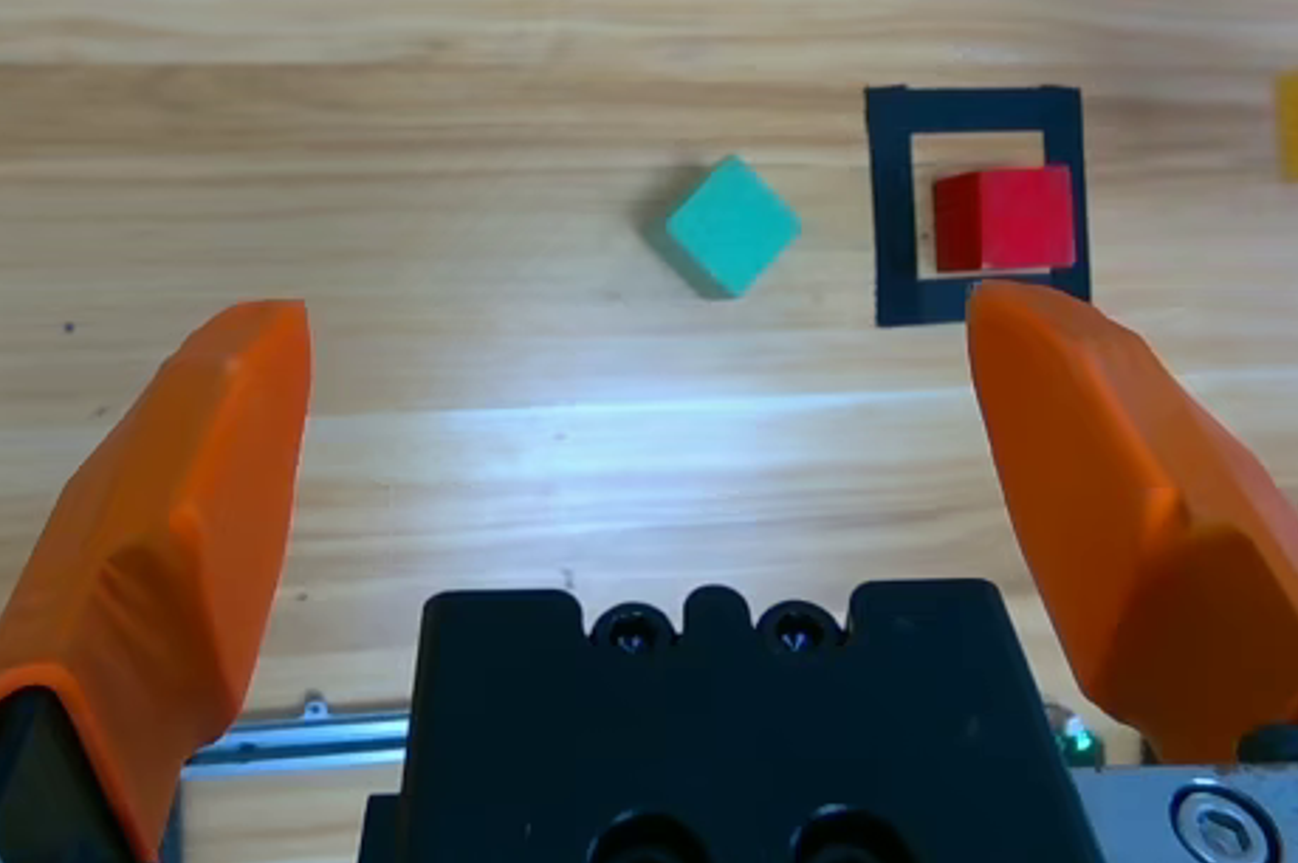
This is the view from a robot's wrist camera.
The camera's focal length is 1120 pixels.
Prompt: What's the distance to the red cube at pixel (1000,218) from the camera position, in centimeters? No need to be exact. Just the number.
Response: 44

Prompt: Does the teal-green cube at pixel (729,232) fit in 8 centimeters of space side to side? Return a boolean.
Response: True

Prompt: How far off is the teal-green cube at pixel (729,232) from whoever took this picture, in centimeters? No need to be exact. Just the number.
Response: 42

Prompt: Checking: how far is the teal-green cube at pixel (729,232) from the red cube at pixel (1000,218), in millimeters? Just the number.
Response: 112

